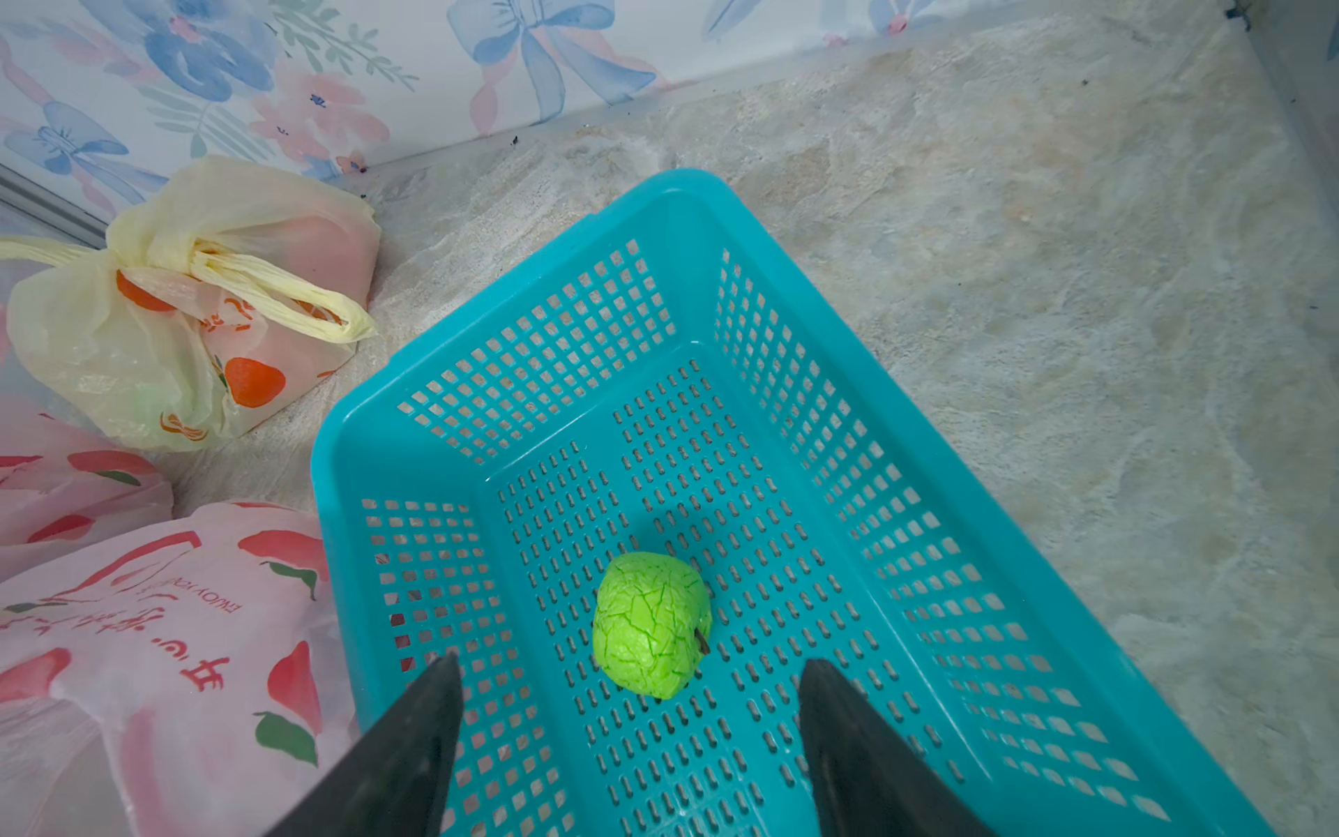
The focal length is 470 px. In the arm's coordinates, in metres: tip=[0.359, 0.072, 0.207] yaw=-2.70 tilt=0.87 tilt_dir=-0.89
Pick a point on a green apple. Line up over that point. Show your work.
Green apple: pixel (649, 622)
Spot straight below the gripper: (736, 641)
Error right in the image ≈ -0.036 m
Error up in the image ≈ 0.009 m
Image right, in the arm's axes = (cos(yaw), sin(yaw)) = (cos(-2.70), sin(-2.70)) = (-0.904, -0.427)
Image up, in the arm's axes = (-sin(yaw), cos(yaw)) = (0.427, -0.904)
Move = error right * image right + error up * image up = -0.036 * (-0.904, -0.427) + 0.009 * (0.427, -0.904) = (0.036, 0.007) m
Target = tip + move = (0.359, 0.072) + (0.036, 0.007) = (0.395, 0.079) m
Distance to move = sqrt(0.036^2 + 0.007^2) = 0.037 m
Lined up to begin with (within 0.02 m)? 0.037 >= 0.02, so no
